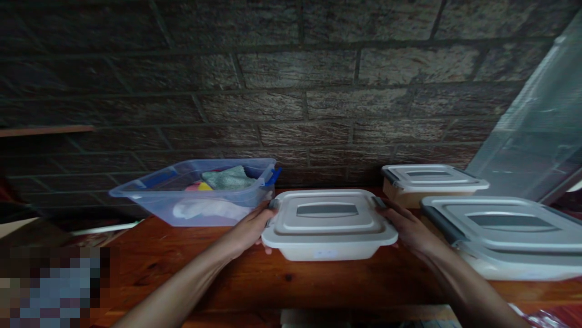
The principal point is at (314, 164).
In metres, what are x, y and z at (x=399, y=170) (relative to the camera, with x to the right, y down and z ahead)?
(0.275, 0.024, 0.468)

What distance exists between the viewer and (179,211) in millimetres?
395

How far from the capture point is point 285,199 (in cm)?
33.6

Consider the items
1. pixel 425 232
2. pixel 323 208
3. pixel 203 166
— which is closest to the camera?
pixel 425 232

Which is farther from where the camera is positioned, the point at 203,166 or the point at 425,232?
the point at 203,166

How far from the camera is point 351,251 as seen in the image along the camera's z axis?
0.265 meters

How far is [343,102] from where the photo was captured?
0.422 meters

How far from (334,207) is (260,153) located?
36.4cm

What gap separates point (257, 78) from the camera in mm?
385

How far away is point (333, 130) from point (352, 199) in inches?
11.48

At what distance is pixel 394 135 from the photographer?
1.585ft

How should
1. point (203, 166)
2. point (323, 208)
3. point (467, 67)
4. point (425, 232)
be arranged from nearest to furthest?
1. point (425, 232)
2. point (323, 208)
3. point (467, 67)
4. point (203, 166)

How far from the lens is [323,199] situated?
0.333 m

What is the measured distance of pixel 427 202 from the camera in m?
0.314

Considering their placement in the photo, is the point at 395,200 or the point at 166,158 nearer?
the point at 395,200

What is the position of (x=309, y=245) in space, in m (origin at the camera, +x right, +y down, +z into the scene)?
(-0.010, 0.184, 0.248)

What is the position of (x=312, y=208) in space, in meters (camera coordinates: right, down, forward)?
(-0.005, 0.121, 0.303)

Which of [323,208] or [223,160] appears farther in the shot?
[223,160]

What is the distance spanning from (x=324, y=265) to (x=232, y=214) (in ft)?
0.923

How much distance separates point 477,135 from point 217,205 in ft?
2.862

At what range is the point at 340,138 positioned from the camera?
48.7 cm

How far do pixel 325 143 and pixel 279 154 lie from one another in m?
0.174

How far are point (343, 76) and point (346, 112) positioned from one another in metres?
0.118
